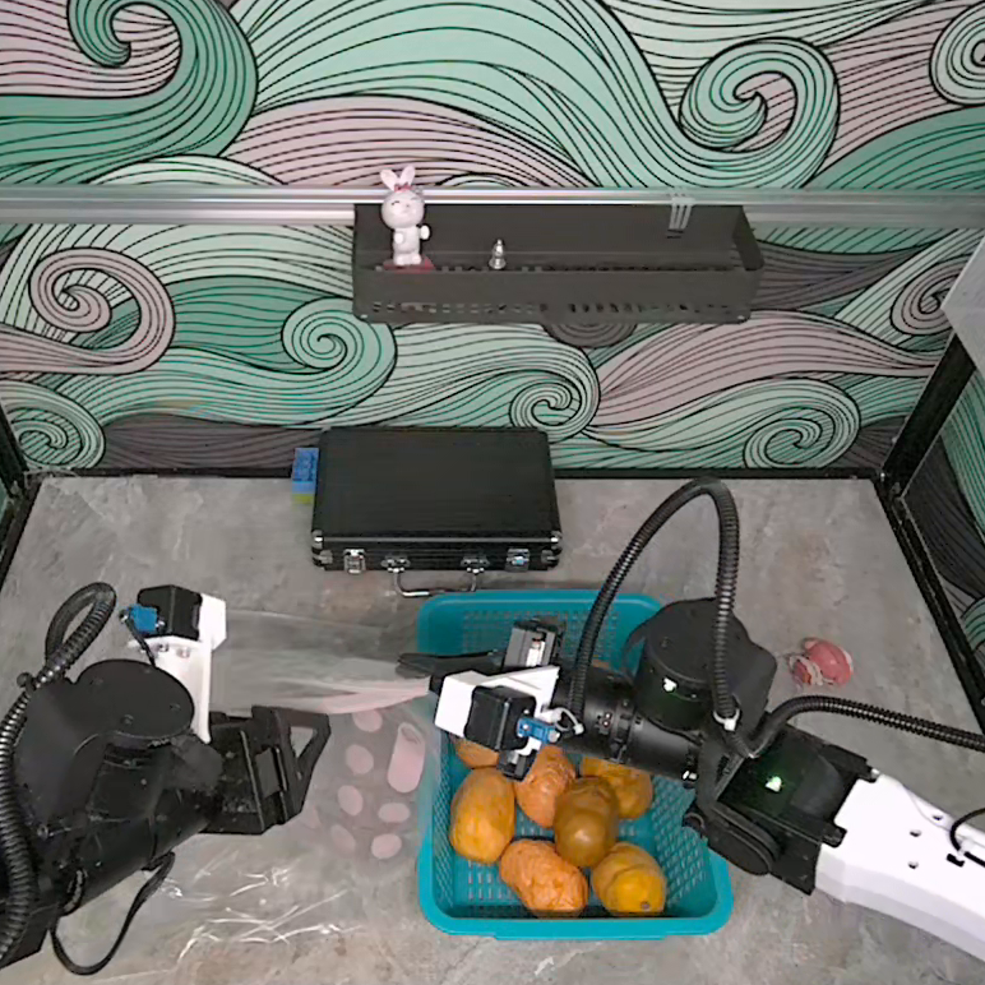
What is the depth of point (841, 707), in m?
0.57
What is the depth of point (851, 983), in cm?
83.0
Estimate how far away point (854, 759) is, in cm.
53.4
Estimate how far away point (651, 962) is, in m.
0.84
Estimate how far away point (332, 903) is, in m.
0.87
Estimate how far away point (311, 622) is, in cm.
107.1
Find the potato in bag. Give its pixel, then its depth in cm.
(585, 823), 82.8 cm
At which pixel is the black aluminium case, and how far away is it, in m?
(369, 481), 1.166 m
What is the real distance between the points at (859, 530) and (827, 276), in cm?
32.9
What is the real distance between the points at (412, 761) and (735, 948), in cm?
37.0
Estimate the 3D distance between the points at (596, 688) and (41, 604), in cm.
77.6
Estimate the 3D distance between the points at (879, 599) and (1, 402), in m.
1.12
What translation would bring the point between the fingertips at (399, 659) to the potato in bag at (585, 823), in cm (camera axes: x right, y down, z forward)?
16.2, 17.0, 20.0
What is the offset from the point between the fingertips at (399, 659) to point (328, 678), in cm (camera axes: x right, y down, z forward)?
-4.8, 1.3, 0.1
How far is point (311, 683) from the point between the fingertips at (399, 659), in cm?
6.2
